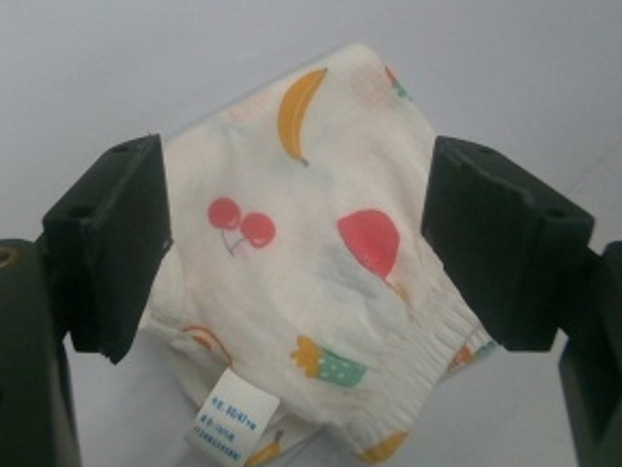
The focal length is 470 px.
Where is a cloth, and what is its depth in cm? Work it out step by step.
Location: (306, 298)
Endpoints: (221, 112), (405, 438)
Size in the image = sqrt((405 - 221)^2 + (438 - 112)^2) = 374 px
Physical size ≈ 14.7 cm
Distance from the camera = focal length * physical size / size in the image = 470 * 14.7 / 374 = 18.5 cm
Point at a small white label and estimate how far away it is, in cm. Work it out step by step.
Location: (237, 407)
Endpoints: (205, 405), (259, 437)
Size in the image = sqrt((259 - 205)^2 + (437 - 405)^2) = 63 px
Physical size ≈ 1.9 cm
Distance from the camera = focal length * physical size / size in the image = 470 * 1.9 / 63 = 14.2 cm
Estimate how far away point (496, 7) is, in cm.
27.6
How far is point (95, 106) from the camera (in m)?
0.219
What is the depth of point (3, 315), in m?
0.064
